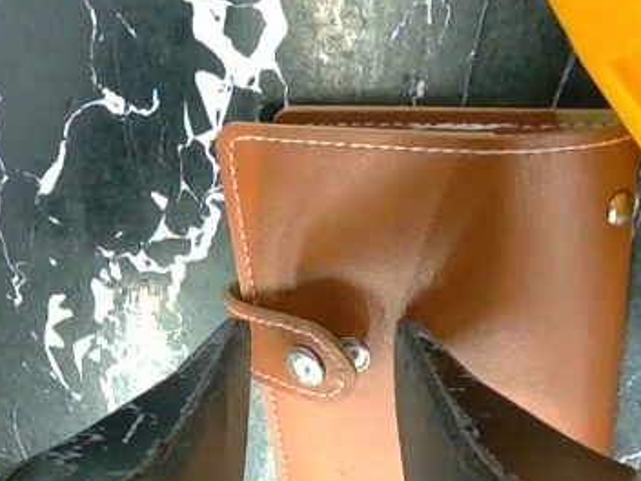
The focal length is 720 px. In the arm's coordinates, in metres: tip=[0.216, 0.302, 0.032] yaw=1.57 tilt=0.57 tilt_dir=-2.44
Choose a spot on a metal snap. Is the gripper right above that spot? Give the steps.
Metal snap: pixel (303, 361)
Going straight down, the gripper lands at: (326, 340)
Gap right in the picture ≈ -0.005 m
Gap up in the picture ≈ -0.006 m
Picture right, in the arm's axes = (cos(yaw), sin(yaw)) = (cos(1.57), sin(1.57)) = (0.001, 1.000)
Picture up, in the arm's axes = (-sin(yaw), cos(yaw)) = (-1.000, 0.001)
Move = gap right * picture right + gap up * picture up = -0.005 * (0.001, 1.000) + (-0.006) * (-1.000, 0.001) = (0.006, -0.005) m
Target = tip + move = (0.216, 0.302) + (0.006, -0.005) = (0.222, 0.297) m
Length of the move = sqrt(0.006^2 + (-0.005)^2) = 0.008 m
Lined up (within 0.02 m)? 0.008 < 0.02, so yes
